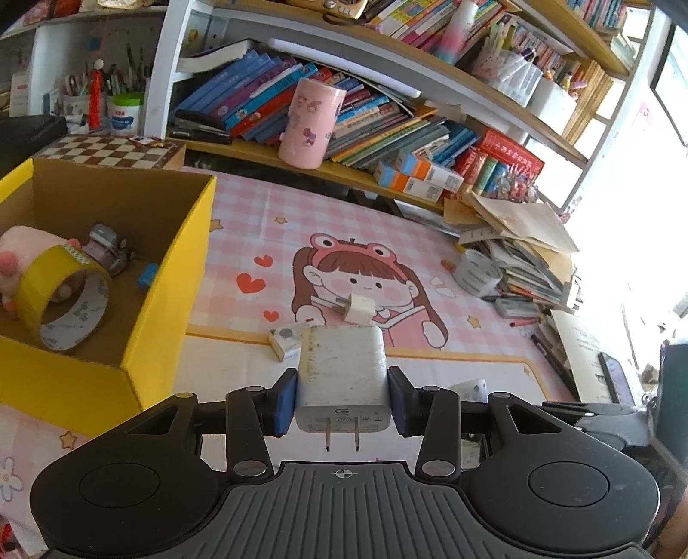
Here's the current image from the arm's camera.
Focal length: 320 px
pixel (463, 247) rearward offset from pixel (210, 276)	0.277 meters.
depth to pixel (528, 281)	0.541 meters.
camera range to pixel (295, 93)	0.474 meters.
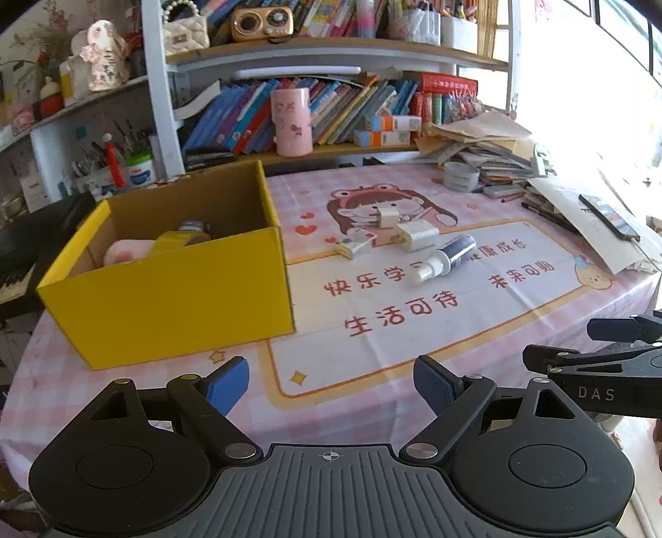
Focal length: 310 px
pixel (241, 60) rearward offset from pixel (323, 262)	0.194 meters.
depth to pixel (543, 403)	0.076 meters.
camera range to pixel (134, 370)	0.255 meters.
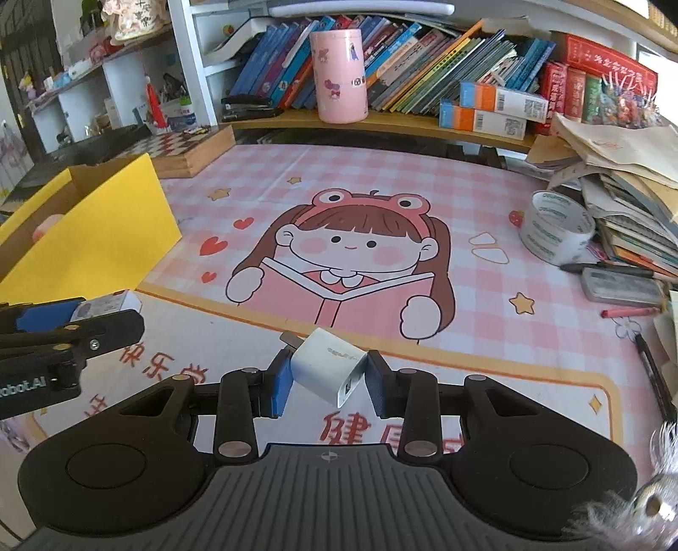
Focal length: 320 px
pixel (599, 306) rearward offset from pixel (111, 345)	0.094 meters.
depth to pixel (426, 88)	0.441 meters.
camera range to pixel (305, 363)	0.120 meters.
